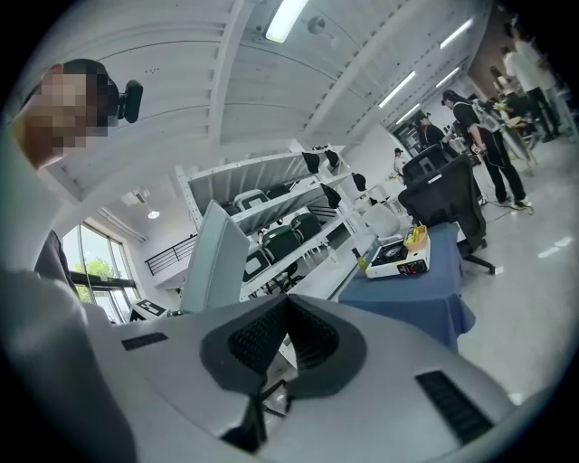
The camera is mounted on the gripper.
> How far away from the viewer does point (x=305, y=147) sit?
Point (x=305, y=147) sits about 2332 millimeters away.
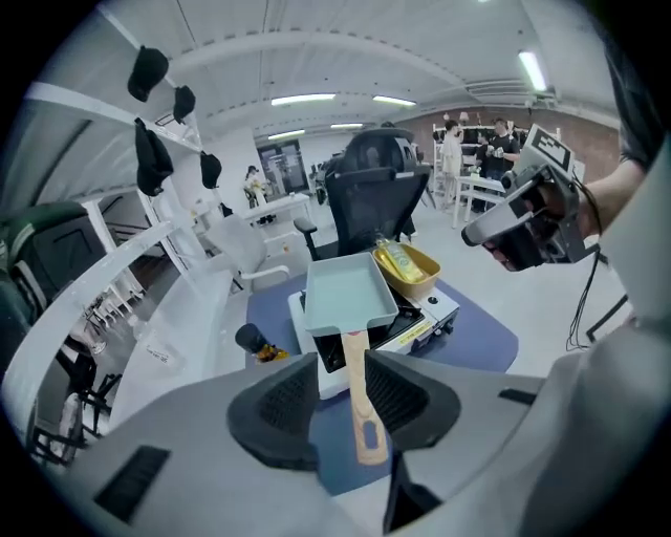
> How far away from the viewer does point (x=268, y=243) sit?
Point (x=268, y=243) sits about 1313 millimeters away.
